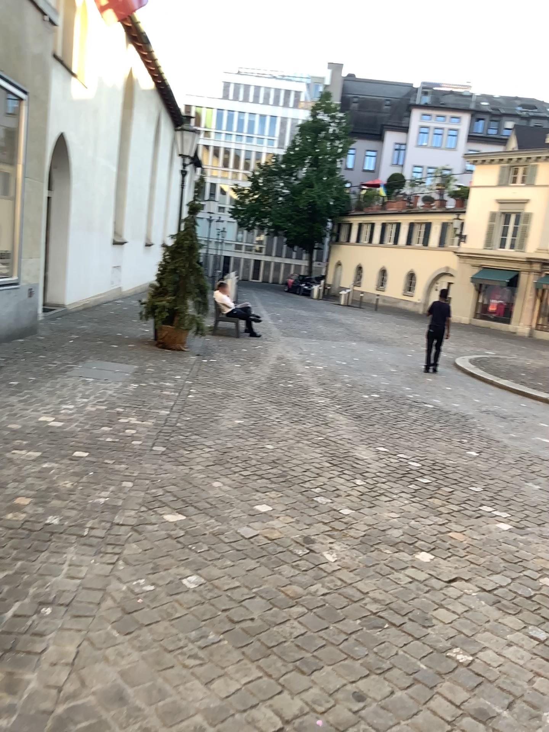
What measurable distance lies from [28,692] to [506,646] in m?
1.84

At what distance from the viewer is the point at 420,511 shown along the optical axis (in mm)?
4027

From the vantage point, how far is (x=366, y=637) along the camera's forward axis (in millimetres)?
2479

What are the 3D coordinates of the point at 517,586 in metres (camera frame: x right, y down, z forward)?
(1.23, 1.15, 3.07)

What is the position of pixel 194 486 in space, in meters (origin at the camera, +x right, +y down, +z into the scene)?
(-0.53, 0.86, 4.07)

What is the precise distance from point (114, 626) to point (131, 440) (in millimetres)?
2659

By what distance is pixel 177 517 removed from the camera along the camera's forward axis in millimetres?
3508

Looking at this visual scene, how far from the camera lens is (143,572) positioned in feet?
9.22

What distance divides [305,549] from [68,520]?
1289 millimetres

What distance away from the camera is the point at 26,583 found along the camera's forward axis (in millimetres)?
2602

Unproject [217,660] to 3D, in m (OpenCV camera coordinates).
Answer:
(-0.20, 1.10, 2.20)

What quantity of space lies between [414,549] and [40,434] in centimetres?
299

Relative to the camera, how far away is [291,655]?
2297mm

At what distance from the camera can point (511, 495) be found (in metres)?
4.62

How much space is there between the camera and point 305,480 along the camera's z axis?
443 cm

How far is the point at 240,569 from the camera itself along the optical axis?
2955 mm
